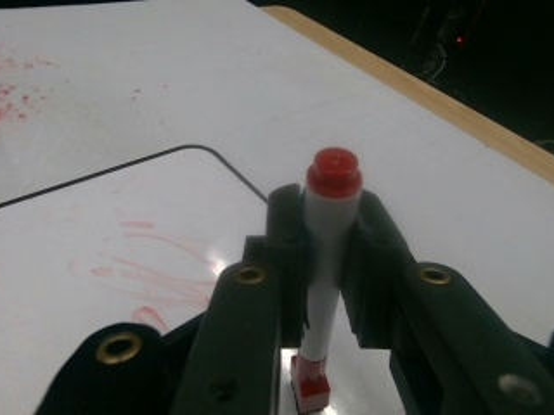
A straight line from the marker near [322, 286] to the whiteboard near [52, 286] would be 0.14 metres long.
The offset in depth of the whiteboard near [52, 286] relative to the marker near [322, 286] is 0.08 metres.
Between the spot at pixel [61, 317] and the spot at pixel [314, 248], the distance is 0.13 metres.
In this photo, of the spot at pixel [9, 52] and the spot at pixel [97, 215], the more distant one is the spot at pixel [9, 52].
Measured point to point, the spot at pixel [132, 56] and the spot at pixel [97, 215] are 0.21 metres apart.
